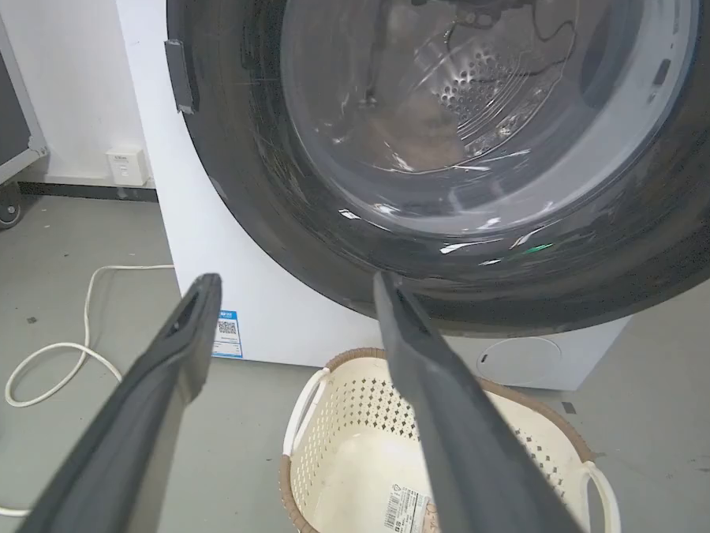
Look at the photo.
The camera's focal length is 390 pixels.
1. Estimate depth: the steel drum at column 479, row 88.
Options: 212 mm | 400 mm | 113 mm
400 mm
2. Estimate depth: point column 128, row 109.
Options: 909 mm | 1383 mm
909 mm
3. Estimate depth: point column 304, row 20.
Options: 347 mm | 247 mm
347 mm
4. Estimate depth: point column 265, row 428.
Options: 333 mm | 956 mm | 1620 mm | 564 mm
564 mm
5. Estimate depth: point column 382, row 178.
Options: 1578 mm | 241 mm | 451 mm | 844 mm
451 mm
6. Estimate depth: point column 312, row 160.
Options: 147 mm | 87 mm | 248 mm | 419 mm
419 mm
